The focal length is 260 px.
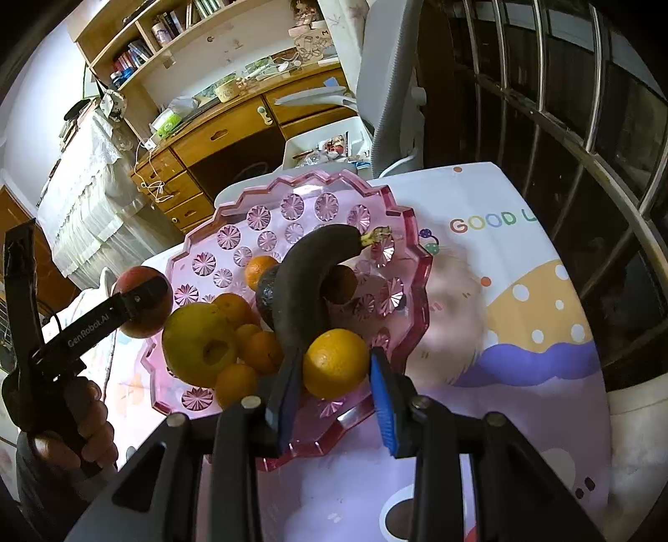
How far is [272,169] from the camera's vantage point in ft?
4.390

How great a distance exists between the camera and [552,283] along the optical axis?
0.180 m

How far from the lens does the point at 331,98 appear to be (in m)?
0.664

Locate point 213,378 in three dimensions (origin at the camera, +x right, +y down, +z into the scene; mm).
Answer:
(-96, 73, 177)

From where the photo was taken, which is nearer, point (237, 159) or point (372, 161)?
point (372, 161)

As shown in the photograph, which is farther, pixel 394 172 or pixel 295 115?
pixel 295 115

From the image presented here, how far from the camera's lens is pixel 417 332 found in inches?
5.38

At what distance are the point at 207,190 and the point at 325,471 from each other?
1.332 meters

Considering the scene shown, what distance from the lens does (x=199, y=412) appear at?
0.169 m

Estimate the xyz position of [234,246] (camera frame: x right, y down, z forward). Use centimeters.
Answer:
(-12.0, -4.9, 28.3)

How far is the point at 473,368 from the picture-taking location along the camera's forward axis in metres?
0.176

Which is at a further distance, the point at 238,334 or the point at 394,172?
the point at 394,172

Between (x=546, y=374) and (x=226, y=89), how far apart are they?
4.027 feet

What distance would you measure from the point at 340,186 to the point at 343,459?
0.805ft

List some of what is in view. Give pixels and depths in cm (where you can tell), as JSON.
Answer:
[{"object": "apple", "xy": [151, 322], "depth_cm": 17.5}, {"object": "round brown fruit", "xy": [340, 284], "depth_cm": 20.7}, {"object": "yellow-green pear-like fruit", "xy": [198, 348], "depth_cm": 16.9}, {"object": "dark avocado", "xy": [267, 298]}, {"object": "orange", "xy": [336, 363], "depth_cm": 11.2}, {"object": "blackened banana", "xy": [305, 284], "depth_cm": 17.3}]

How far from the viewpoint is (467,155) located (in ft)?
2.004

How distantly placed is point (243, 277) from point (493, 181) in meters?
0.336

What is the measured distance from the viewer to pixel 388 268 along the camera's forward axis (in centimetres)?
19.5
